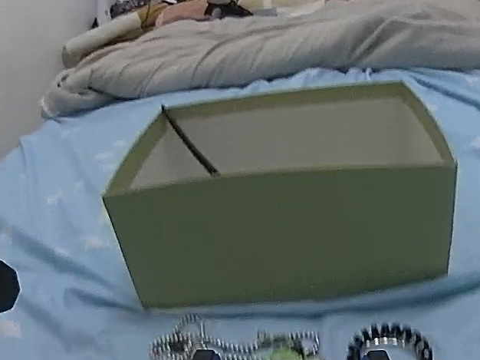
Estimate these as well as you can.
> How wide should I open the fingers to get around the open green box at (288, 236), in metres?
I'd say 0.238 m.
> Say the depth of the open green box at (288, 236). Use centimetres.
Roughly 32.2 cm from the viewpoint.
